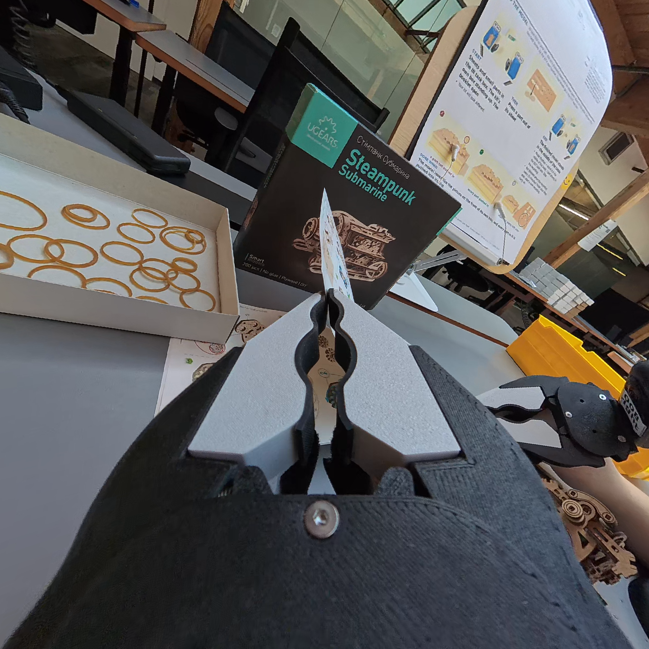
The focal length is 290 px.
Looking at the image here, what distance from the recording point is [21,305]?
0.156 meters

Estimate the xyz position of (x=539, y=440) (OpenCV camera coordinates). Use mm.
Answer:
(211, 113, 279)

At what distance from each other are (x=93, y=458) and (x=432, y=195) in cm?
32.7

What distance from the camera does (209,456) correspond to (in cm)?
6.6

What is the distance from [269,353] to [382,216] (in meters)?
0.246

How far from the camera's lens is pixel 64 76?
2.060 m

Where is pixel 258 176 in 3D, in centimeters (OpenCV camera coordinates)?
(-28.6, -64.5, 124.3)

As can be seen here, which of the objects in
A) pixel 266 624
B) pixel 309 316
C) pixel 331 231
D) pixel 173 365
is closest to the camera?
pixel 266 624

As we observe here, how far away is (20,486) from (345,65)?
439.2 centimetres

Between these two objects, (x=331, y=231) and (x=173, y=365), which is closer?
(x=331, y=231)

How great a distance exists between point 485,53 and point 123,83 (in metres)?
1.767

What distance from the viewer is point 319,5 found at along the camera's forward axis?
2890mm

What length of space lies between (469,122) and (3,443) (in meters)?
0.519

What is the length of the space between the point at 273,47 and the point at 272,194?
218.8cm

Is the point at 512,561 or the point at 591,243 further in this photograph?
the point at 591,243

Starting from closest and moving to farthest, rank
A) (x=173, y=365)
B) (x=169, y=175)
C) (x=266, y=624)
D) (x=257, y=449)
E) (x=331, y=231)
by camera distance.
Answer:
(x=266, y=624) → (x=257, y=449) → (x=331, y=231) → (x=173, y=365) → (x=169, y=175)

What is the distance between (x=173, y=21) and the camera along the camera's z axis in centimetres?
279.1

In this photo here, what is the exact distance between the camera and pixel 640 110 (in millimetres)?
3611

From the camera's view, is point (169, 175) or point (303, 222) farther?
point (169, 175)

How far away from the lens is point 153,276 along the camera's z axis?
0.228 metres

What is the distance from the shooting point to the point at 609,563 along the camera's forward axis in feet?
0.692

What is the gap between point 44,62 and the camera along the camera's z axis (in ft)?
6.601

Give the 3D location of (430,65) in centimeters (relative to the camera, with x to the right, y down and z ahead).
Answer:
(12.7, -30.9, 33.3)
